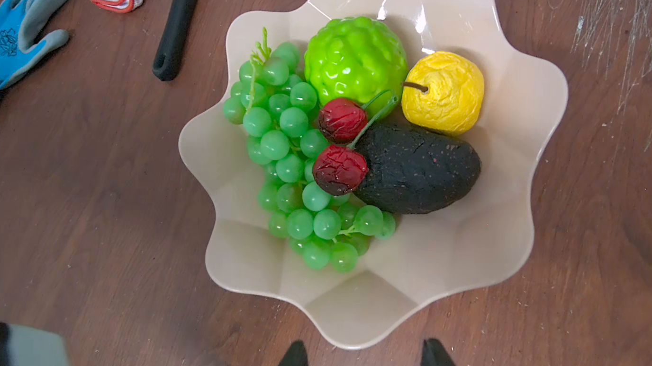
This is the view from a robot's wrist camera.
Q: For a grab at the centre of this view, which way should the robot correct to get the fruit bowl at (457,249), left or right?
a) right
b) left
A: a)
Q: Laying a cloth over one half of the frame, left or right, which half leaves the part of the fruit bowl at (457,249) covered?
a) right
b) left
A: a)
